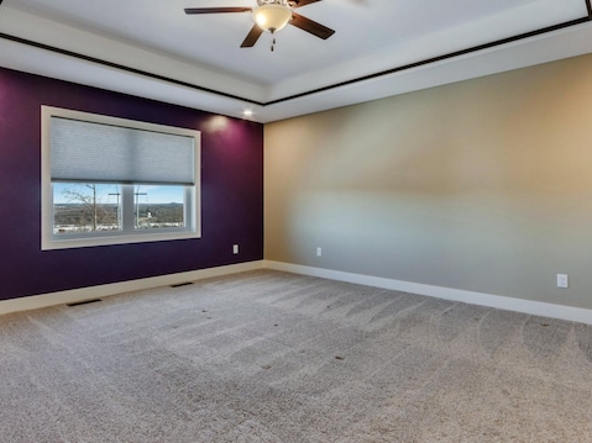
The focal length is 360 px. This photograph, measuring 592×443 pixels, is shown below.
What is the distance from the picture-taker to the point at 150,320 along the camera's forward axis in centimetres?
325

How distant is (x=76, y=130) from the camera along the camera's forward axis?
12.4 ft

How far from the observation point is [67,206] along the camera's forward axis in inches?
150

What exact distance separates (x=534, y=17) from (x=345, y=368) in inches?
125

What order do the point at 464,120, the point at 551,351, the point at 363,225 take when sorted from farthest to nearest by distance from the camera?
the point at 363,225 > the point at 464,120 > the point at 551,351

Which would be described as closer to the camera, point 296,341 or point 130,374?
point 130,374

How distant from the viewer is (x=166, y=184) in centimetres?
467

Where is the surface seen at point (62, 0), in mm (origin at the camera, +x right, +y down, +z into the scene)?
(-1884, -1782, 2705)

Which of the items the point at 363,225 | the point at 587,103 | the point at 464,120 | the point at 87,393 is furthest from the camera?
the point at 363,225

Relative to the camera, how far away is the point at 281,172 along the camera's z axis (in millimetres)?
5831

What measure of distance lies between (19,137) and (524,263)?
5.26m

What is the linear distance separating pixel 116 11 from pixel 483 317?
4.34 metres

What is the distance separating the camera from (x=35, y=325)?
2987 millimetres

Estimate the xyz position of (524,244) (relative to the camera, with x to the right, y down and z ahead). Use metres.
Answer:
(2.28, 0.24, 3.84)

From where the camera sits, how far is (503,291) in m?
3.96

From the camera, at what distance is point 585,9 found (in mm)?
2870

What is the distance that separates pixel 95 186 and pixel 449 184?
4.12 meters

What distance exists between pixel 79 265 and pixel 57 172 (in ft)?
3.51

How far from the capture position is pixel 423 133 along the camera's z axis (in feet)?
14.5

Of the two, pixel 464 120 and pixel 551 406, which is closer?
pixel 551 406

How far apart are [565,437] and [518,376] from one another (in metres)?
0.63

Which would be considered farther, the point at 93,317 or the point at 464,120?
the point at 464,120

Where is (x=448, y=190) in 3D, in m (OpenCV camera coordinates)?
(1.72, -0.35, 4.29)
